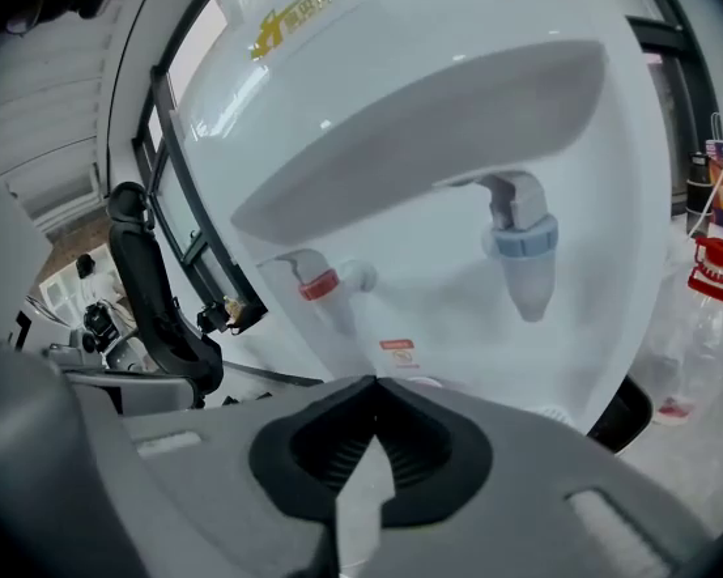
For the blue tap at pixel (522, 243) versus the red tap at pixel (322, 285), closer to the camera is the blue tap.
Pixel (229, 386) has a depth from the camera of 1.357 meters.
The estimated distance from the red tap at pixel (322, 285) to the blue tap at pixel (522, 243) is 0.098 meters.
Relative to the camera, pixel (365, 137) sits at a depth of 0.084 meters.
